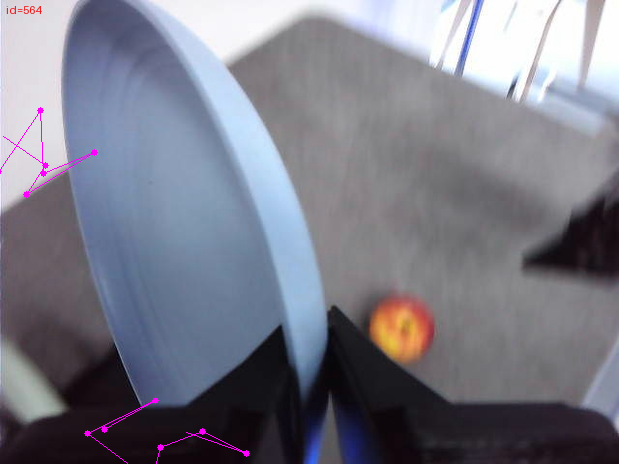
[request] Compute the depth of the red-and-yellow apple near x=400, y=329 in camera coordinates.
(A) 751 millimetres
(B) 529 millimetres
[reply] B
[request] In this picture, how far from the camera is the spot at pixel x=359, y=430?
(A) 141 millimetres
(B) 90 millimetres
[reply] B
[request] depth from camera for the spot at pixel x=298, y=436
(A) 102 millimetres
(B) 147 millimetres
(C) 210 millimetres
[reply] A
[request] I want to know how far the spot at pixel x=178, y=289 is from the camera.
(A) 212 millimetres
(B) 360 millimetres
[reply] A
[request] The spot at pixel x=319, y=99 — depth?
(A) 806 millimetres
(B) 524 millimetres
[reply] A
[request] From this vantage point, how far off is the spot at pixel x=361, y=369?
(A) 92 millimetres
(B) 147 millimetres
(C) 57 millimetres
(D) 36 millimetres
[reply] A
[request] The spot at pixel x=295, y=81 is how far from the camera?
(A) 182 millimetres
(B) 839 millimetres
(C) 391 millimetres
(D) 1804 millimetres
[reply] B
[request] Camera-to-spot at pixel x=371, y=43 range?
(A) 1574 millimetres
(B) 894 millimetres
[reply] B
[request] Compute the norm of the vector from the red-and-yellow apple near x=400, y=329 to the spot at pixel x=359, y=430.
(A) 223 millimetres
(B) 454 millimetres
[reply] B
